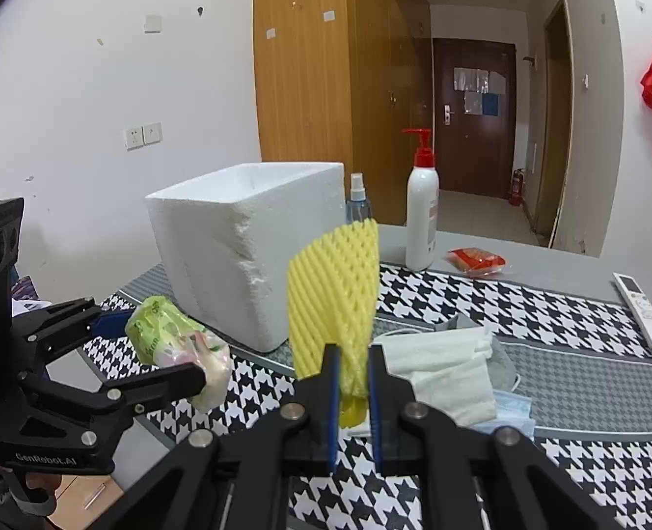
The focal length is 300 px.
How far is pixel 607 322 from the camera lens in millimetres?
259

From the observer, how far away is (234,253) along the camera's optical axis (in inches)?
9.74

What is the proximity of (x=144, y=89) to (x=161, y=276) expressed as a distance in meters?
0.997

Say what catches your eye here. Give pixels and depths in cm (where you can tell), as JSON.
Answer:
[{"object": "remote", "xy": [644, 309]}, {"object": "red packet", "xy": [477, 260], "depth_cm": 39.0}, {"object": "pump bottle", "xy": [421, 215], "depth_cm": 38.3}, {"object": "spray bottle", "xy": [358, 196], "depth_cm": 45.1}, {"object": "yellow foam net sleeve", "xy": [335, 314]}, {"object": "face mask", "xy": [450, 373], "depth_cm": 18.1}]

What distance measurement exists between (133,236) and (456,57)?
12.378 feet

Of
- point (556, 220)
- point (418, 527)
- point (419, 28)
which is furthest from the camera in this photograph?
point (419, 28)

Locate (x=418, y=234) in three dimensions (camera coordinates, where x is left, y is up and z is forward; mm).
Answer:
(-125, 42, 396)

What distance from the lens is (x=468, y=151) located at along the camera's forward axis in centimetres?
326.7

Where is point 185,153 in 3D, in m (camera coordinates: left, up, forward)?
(0.660, 0.513, 1.220)

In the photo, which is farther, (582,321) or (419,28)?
(419,28)

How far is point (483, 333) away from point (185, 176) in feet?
4.558

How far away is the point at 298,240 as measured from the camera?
0.299 metres

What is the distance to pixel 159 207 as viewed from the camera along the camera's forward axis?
289 mm

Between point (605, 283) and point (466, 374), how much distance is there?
15.77 inches

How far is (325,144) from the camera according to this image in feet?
4.861

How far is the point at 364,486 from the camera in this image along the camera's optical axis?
0.167 m

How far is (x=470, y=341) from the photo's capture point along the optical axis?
0.655 ft

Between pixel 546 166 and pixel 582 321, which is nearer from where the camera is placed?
pixel 582 321
